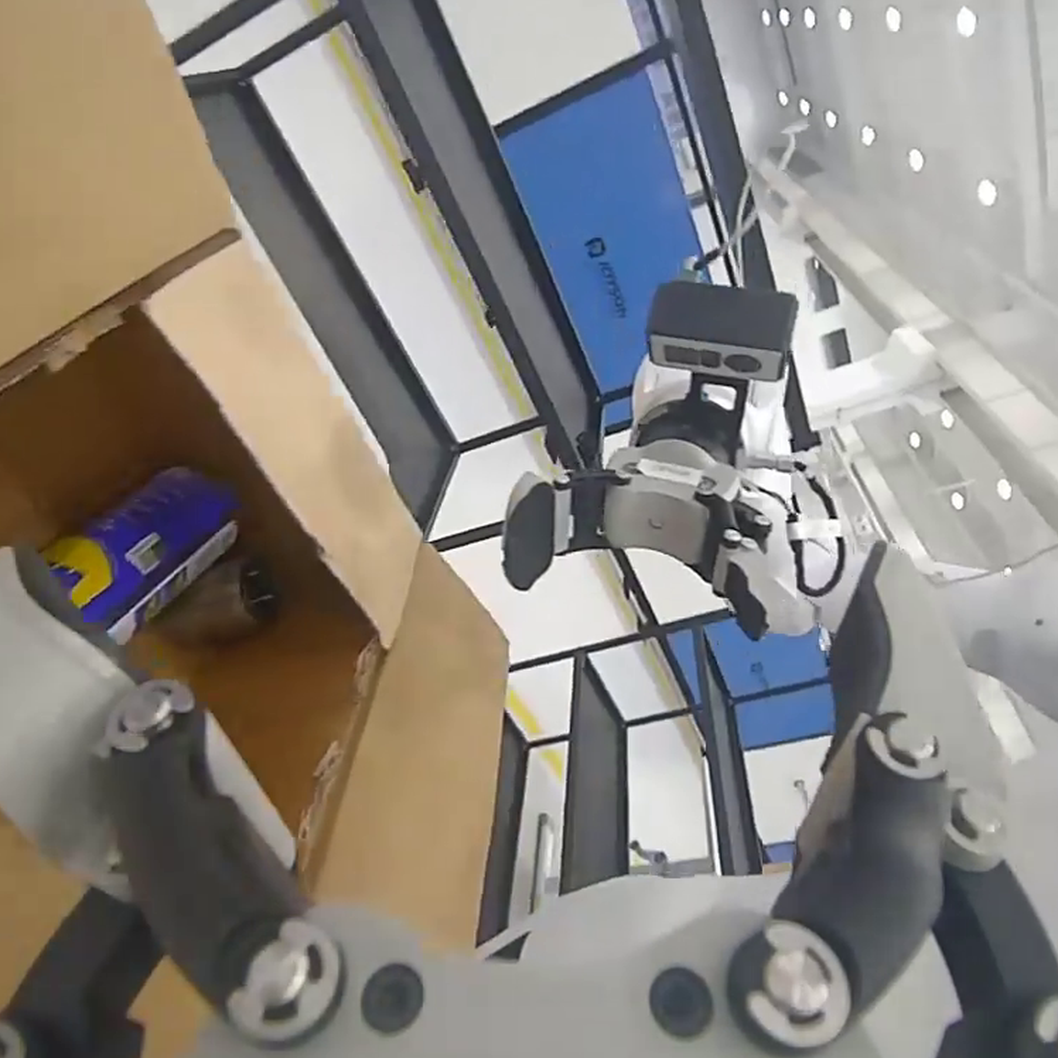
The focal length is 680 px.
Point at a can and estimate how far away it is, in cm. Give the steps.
Location: (163, 538)
Edge pixels: (122, 502), (181, 591)
Apparent size = √((181 − 122)² + (591 − 502)²) = 107 px
Physical size ≈ 6.0 cm
Depth = focal length × physical size / apparent size = 680 × 6.0 / 107 = 38.1 cm
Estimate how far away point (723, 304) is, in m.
0.313
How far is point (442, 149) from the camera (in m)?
0.847
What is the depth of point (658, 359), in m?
0.341
